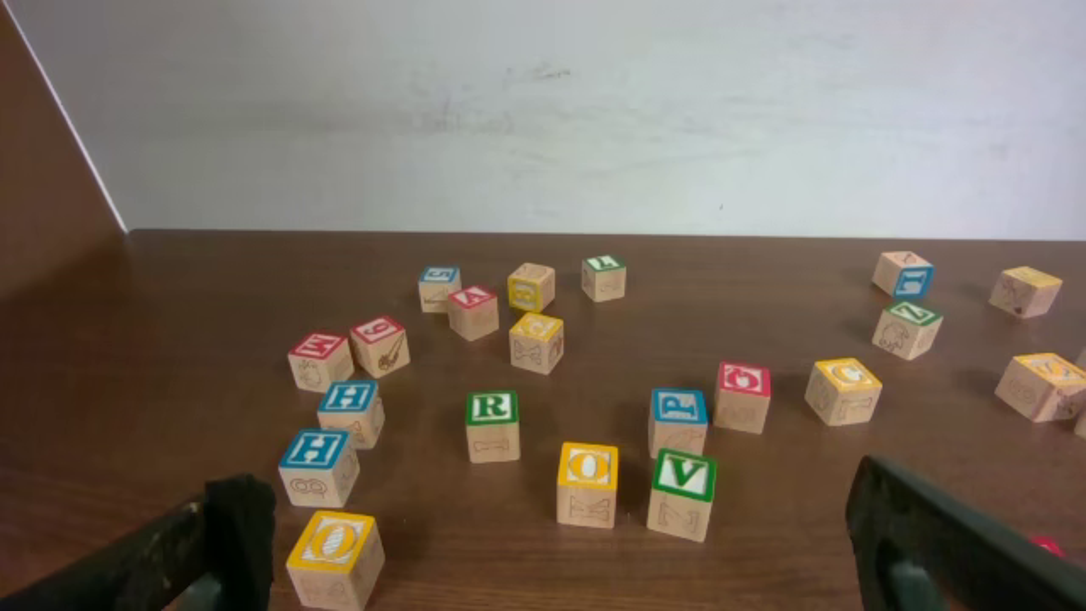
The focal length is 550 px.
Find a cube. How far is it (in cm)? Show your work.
Pixel: (336, 554)
Opposite edges: (289, 555), (382, 566)
Size in pixels = sqrt((382 - 289)^2 + (566 - 555)^2) = 94 px
Physical size ≈ 4.4 cm
Depth = focal length * physical size / size in pixels = 550 * 4.4 / 94 = 25.7 cm
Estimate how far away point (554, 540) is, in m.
0.283
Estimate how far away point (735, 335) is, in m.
0.444
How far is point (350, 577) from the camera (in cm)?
23.8
